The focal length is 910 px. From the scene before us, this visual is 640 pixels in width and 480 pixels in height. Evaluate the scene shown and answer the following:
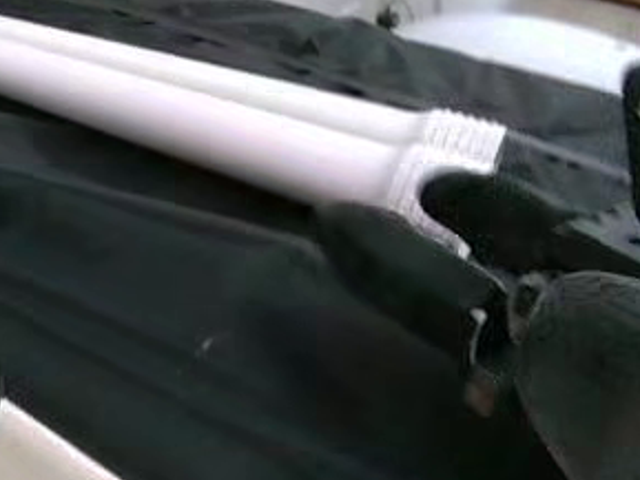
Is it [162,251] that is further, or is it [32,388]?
[162,251]

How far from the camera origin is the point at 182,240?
321mm

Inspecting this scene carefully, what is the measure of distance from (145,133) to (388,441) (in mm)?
206

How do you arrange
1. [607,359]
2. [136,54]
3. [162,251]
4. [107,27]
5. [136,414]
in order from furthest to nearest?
[107,27] > [136,54] > [162,251] > [136,414] > [607,359]

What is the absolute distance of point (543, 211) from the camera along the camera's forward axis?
0.899 feet

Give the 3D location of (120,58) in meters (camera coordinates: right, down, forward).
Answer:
(-0.092, -0.084, 0.413)

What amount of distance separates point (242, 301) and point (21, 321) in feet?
0.240

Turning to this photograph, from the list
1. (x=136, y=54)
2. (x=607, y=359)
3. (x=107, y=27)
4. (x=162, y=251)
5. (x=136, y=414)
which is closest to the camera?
(x=607, y=359)

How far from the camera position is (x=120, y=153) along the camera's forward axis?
15.57 inches

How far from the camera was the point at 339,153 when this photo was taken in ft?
1.249

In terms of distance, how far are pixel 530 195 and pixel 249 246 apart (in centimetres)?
9.8

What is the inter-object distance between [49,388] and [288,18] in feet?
1.466

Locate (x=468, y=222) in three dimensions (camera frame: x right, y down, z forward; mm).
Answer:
(48, -6, 312)

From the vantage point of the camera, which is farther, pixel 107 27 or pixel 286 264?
pixel 107 27

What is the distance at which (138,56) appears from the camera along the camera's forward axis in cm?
41.4

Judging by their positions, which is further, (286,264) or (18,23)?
(18,23)

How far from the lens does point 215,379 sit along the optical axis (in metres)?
0.266

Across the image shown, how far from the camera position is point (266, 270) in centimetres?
31.7

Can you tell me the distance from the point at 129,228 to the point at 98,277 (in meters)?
0.029

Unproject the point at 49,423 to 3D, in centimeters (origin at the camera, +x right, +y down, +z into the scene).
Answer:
(-7.3, 5.0, 23.5)

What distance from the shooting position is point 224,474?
0.233m

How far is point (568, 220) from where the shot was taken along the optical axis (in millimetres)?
264

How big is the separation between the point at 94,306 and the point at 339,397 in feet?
0.275
